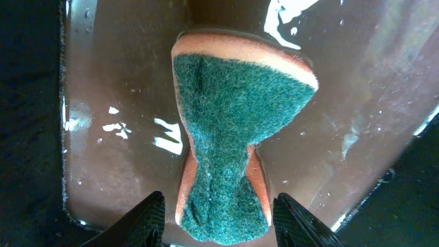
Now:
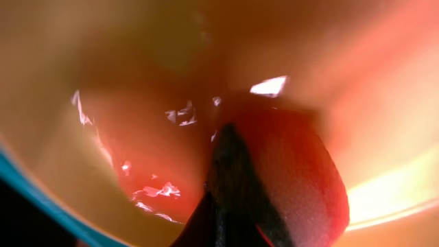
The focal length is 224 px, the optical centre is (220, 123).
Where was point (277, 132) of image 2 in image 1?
out of view
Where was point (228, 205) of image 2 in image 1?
on the gripper
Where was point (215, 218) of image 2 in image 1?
on the gripper
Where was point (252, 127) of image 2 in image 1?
out of view
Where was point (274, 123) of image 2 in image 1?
out of view
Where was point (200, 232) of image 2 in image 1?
on the gripper
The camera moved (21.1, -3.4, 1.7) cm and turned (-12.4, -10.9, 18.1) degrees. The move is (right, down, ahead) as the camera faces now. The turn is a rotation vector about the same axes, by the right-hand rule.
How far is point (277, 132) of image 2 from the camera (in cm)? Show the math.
In image 1: out of view, so can't triangulate
Depth ≈ 8.7 cm
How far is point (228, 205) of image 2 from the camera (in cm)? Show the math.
In image 1: it moves with the camera, so can't triangulate
Depth ≈ 7.7 cm
